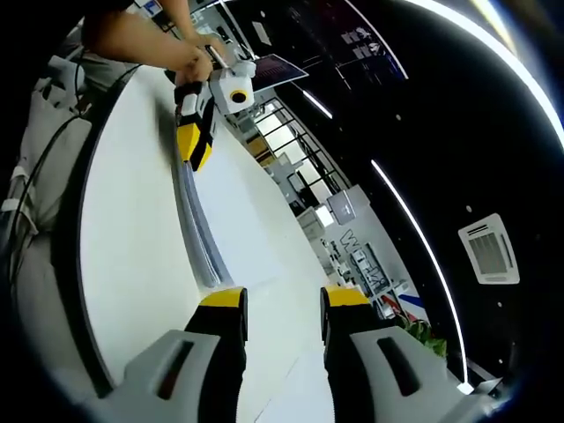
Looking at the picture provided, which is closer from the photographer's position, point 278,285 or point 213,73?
point 213,73

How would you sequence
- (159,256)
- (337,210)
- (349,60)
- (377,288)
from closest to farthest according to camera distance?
(159,256) → (349,60) → (337,210) → (377,288)

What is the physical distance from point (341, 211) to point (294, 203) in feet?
6.029

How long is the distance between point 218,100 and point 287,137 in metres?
5.530

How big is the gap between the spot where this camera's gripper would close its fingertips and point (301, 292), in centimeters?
36.0

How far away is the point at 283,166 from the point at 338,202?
1.178m

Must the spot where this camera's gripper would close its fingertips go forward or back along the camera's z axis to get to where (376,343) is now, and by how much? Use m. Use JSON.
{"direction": "back", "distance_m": 0.078}

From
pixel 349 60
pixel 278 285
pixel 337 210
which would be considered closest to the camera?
pixel 278 285

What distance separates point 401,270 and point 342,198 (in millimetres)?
3267

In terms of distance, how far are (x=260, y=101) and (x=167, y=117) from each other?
6.195m

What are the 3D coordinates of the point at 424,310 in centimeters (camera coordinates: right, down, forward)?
(403.6, 290.8, 352.9)

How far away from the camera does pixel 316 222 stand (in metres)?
3.122

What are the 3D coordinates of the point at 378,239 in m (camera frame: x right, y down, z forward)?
(2.770, 0.881, 4.825)

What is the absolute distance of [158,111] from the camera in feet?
0.762

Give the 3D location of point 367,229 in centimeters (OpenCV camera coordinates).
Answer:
(245.4, 60.4, 500.2)

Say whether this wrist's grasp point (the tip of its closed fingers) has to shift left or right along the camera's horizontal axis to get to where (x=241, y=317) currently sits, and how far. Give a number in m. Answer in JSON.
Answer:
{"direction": "left", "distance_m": 0.030}

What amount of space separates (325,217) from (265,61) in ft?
9.331

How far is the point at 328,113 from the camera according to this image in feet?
13.949

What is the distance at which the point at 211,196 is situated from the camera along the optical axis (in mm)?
281

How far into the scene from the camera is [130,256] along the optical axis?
0.100m

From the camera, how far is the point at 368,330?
0.062 meters

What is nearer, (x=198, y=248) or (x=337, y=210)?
(x=198, y=248)

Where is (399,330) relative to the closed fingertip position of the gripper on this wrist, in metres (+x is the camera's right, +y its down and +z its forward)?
(0.037, -0.005, -0.075)

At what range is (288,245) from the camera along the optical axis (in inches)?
24.35

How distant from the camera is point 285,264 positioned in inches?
17.85

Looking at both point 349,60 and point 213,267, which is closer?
point 213,267

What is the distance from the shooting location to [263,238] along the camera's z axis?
0.416 metres
